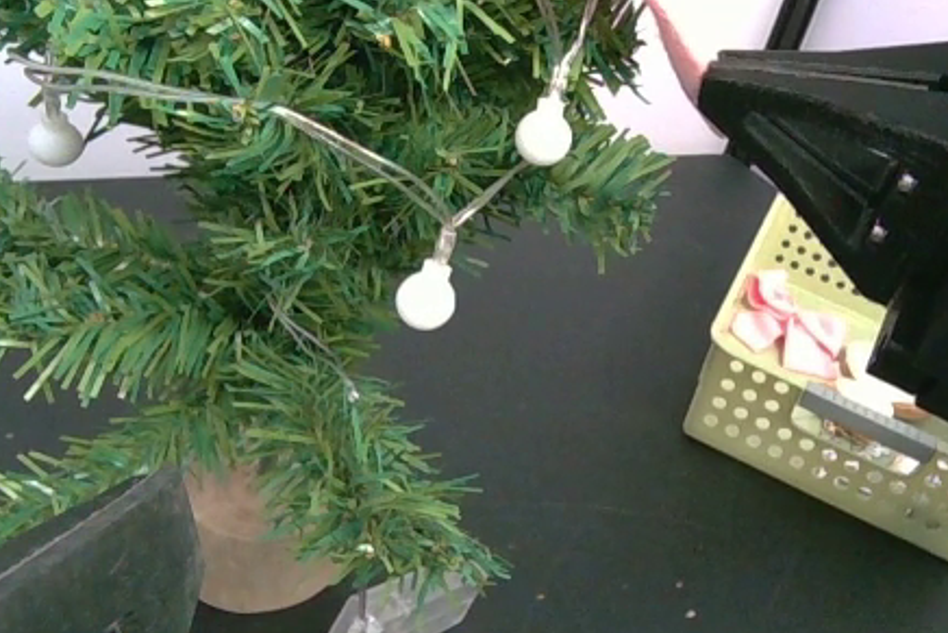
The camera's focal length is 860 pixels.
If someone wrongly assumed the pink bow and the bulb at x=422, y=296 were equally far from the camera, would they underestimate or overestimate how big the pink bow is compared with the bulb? Underestimate
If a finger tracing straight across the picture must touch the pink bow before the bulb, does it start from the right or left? Right
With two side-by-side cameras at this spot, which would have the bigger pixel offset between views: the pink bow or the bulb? The bulb
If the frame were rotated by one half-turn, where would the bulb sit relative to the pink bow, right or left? Right
